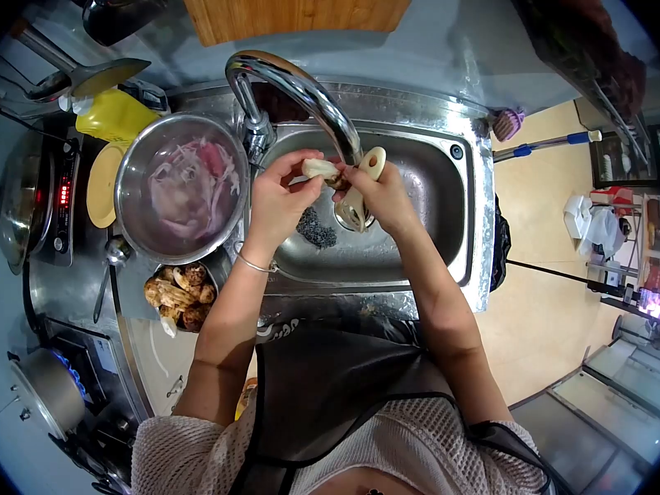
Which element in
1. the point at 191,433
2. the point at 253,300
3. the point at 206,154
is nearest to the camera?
the point at 191,433

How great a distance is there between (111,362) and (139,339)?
0.400 ft

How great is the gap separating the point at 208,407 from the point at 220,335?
99mm

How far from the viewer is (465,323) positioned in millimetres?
285

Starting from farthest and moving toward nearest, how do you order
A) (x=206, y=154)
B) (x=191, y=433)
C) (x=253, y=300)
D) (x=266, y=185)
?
1. (x=206, y=154)
2. (x=253, y=300)
3. (x=266, y=185)
4. (x=191, y=433)

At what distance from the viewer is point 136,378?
47.1cm

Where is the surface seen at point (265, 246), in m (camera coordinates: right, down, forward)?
(-0.072, -0.001, 0.279)

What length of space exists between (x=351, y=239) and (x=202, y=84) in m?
0.521

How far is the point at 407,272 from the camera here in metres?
0.327

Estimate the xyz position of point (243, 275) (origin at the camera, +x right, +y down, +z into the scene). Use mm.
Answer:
(-101, 32, 283)

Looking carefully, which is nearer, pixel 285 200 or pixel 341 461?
pixel 341 461

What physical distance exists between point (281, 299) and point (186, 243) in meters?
0.216

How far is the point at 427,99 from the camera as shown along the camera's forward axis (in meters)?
0.474

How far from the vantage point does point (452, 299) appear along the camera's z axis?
0.960ft

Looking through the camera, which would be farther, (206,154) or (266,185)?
(206,154)

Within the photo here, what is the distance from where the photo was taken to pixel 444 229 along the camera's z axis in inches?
25.45

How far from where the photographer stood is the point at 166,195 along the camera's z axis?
0.404 m

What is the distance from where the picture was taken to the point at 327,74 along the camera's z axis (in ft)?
1.414

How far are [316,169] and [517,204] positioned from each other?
5.554 ft

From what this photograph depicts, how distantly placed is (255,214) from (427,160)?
0.502 metres

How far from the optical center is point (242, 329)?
0.293 m

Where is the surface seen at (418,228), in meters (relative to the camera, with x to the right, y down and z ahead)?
(0.110, -0.023, 0.302)

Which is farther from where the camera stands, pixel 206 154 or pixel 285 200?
pixel 206 154
